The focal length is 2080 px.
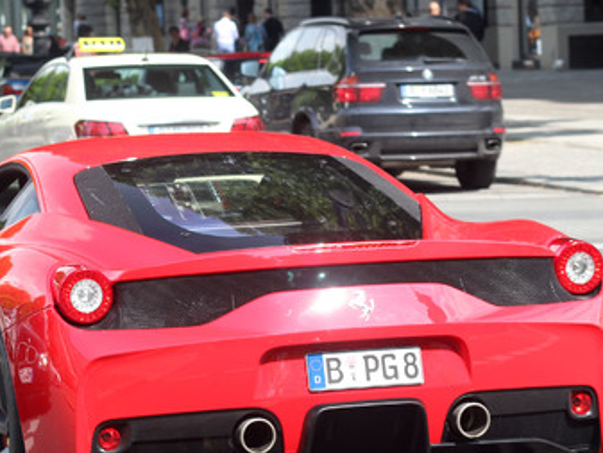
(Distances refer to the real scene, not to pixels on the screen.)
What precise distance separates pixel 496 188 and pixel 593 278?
50.1ft

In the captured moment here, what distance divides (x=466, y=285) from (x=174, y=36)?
3941 cm

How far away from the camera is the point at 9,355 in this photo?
610 centimetres

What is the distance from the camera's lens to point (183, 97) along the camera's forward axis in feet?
64.4

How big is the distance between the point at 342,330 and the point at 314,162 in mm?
1399

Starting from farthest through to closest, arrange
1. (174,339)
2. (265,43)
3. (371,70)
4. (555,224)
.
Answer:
(265,43)
(371,70)
(555,224)
(174,339)

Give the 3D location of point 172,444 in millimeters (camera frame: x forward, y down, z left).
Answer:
(5807, 610, 360)

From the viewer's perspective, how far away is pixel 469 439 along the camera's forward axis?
5.98 meters

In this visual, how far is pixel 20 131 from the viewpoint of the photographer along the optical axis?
21.3 metres

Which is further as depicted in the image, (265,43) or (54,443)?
(265,43)

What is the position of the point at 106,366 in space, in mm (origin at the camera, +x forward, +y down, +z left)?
(5733, 385, 538)

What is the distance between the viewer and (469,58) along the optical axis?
70.1 ft

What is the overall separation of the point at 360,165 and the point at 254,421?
1.62 metres

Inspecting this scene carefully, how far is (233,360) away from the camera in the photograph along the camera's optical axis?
5.75m

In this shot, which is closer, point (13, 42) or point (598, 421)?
point (598, 421)

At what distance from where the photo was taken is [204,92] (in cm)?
2012

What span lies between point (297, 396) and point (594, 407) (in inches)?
38.7

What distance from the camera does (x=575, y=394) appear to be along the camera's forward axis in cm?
618

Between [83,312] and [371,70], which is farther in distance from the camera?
[371,70]

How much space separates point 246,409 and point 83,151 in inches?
64.2

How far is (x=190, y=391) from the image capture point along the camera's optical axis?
576 centimetres

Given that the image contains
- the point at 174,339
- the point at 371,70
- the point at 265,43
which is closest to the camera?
the point at 174,339

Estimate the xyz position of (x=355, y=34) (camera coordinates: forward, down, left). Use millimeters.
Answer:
(21276, -1952, -548)
